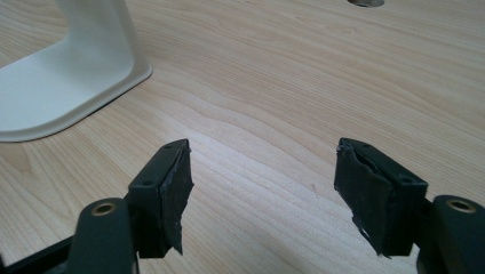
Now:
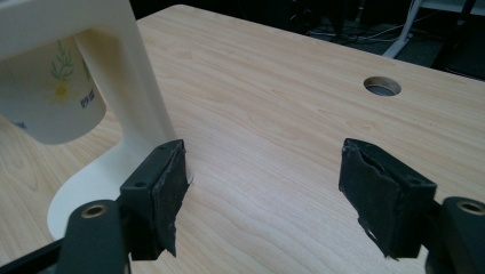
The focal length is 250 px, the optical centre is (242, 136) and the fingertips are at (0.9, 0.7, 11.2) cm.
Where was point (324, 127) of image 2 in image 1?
[301, 31]
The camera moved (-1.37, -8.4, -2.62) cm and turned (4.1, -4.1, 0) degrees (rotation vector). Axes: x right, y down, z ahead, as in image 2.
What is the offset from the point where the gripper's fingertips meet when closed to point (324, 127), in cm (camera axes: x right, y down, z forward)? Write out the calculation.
In image 1: (301, 31)
Lens distortion: small
Corrected for the turn = (301, 31) rotated by (-4.1, 4.1, 0) degrees = (318, 50)
Parallax in y = 50 − 127 = -77 px
Pixels from centre = 50 − 136 = -86 px
Depth = (focal length × move down − pixels from centre × move ahead) / parallax = (250 × (-8.4) − (-86) × (-2.62)) / (-77) = (-2100 − 225.32) / (-77) = -2325.32 / (-77) = 30.2 cm
Right of the camera = (x − centre x) × depth / focal length = (324 − 242) × 30.2 / 250 = 9.9 cm
Down from the camera = (y − centre y) × depth / focal length = (127 − 136) × 30.2 / 250 = -1.1 cm
From the fingertips = (right, down, depth) − fingertips = (9.9, -1.1, 30.2) − (0.9, 0.7, 11.2) = (9.0, -1.8, 19.0) cm
Would closing now pinch that exact spot? no
